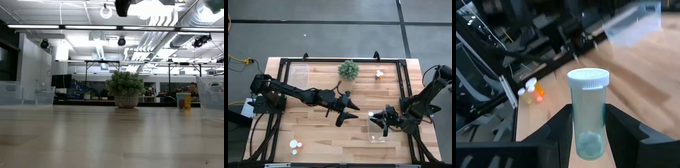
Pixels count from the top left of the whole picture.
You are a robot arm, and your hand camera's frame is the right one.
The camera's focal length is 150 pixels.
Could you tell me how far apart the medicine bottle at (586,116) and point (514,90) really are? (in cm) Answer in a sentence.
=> A string stretched from the medicine bottle at (586,116) to point (514,90) would measure 64.4 cm.
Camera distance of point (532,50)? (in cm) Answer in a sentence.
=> In this image, the depth of point (532,50) is roughly 100.7 cm.
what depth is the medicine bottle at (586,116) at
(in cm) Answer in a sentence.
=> The z-distance from the camera to the medicine bottle at (586,116) is 9.5 cm.
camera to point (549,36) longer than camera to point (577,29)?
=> Yes.
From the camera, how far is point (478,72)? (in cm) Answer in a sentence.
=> The distance from the camera to point (478,72) is 174.2 cm.
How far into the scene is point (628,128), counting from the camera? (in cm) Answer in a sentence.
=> From the look of it, point (628,128) is 6.6 cm from the camera.
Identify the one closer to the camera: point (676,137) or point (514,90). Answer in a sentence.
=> Of point (676,137) and point (514,90), the camera is closer to point (676,137).
